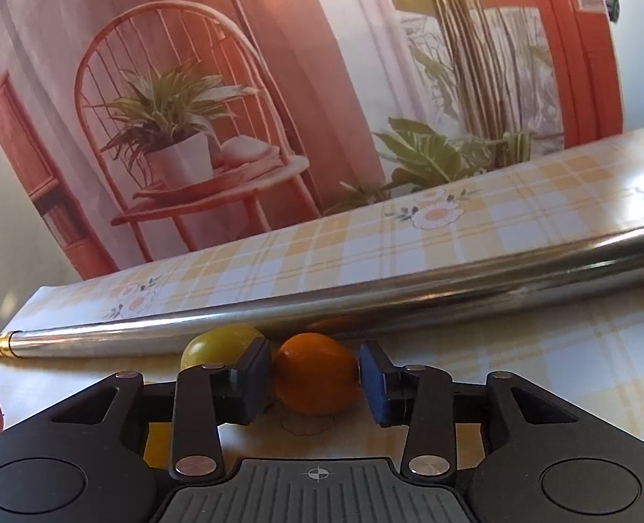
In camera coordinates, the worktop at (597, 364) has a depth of 0.13 m.
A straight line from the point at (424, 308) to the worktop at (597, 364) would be 0.08 m long.
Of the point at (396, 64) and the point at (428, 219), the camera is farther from the point at (396, 64).
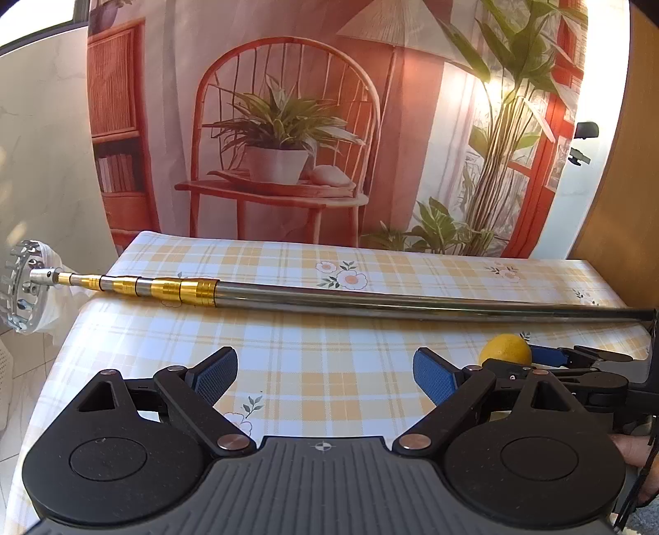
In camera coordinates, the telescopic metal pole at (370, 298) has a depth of 0.32 m.
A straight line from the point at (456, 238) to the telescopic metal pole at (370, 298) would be 0.51 m long.
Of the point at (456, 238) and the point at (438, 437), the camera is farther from the point at (456, 238).
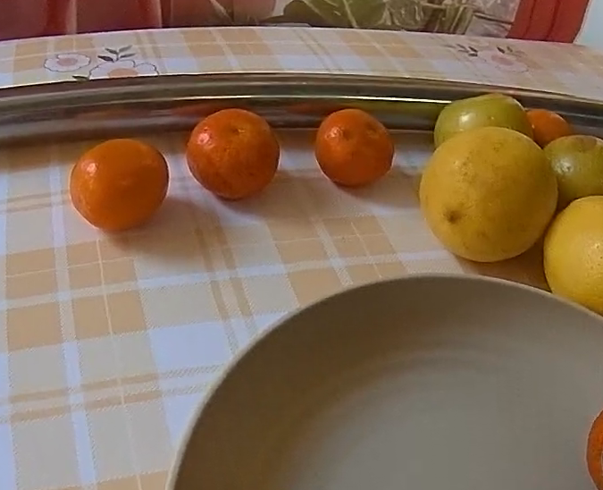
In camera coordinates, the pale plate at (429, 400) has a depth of 0.21 m.
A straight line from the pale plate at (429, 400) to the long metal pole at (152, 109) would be 0.18 m long.
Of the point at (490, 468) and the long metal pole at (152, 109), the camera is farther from the long metal pole at (152, 109).
